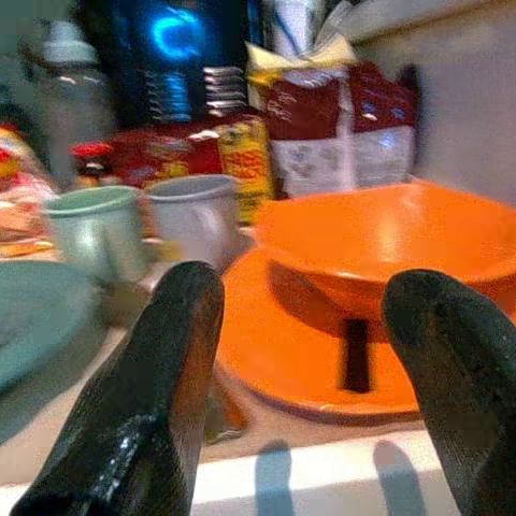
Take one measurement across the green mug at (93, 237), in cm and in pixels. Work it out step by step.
Physical span ≈ 7.1 cm
Edge pixels: (55, 243), (142, 230)
Apparent span = √((142 − 55)² + (243 − 230)²) = 88 px
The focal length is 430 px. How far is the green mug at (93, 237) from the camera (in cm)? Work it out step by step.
Depth = focal length × physical span / apparent span = 430 × 7.1 / 88 = 34.7 cm
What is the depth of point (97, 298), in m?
0.30
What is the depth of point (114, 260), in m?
0.35
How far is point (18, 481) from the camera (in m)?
0.20
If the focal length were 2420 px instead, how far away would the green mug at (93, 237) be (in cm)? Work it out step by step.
Depth = focal length × physical span / apparent span = 2420 × 7.1 / 88 = 195.2 cm
